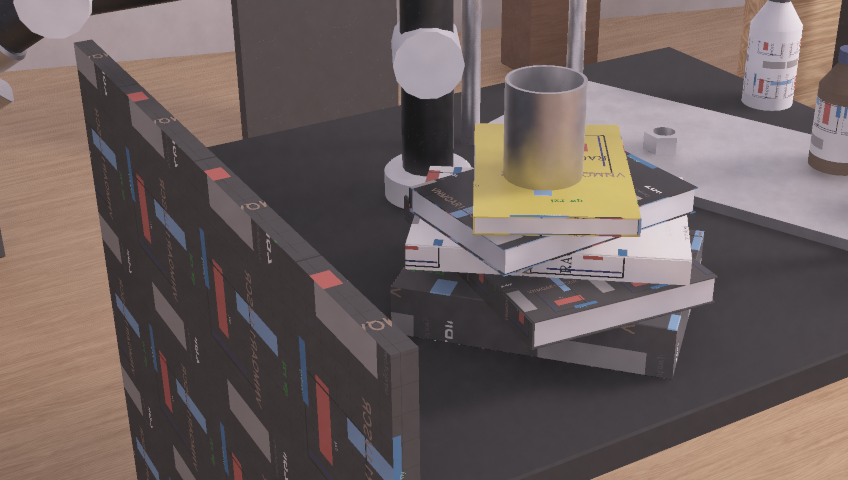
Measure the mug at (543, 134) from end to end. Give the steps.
True span ~ 10.6 cm
Edge pixels: (541, 190), (547, 65)
Span in the image = sqrt((547 - 541)**2 + (190 - 65)**2) = 125 px
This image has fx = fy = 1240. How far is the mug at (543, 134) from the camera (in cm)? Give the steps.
Depth = focal length * true span / span in the image = 1240 * 10.6 / 125 = 105.2 cm
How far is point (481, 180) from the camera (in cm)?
102.7
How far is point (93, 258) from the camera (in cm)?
248.7
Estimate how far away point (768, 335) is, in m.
1.06
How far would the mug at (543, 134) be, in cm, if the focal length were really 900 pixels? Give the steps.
Depth = focal length * true span / span in the image = 900 * 10.6 / 125 = 76.3 cm
